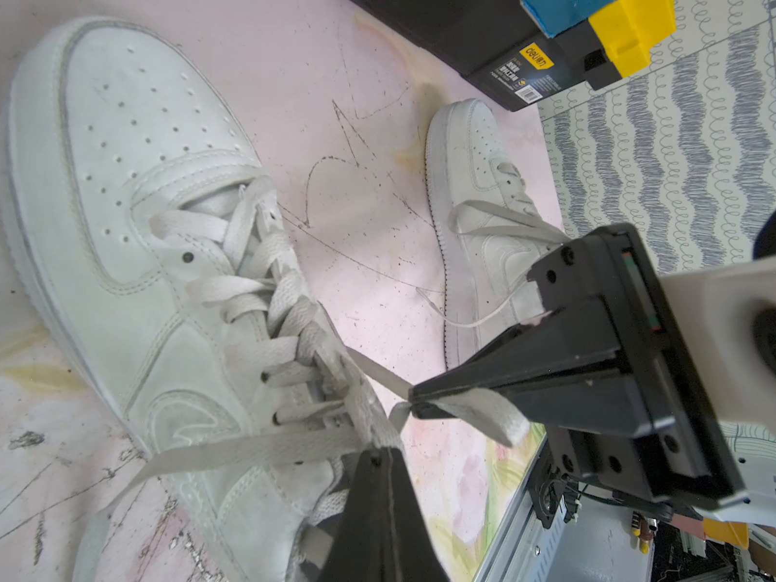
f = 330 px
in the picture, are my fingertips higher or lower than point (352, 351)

lower

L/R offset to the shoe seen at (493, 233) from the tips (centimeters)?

right 10.0 centimeters

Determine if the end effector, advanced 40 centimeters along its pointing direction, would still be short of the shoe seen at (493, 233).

nope

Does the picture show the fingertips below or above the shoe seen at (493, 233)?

below

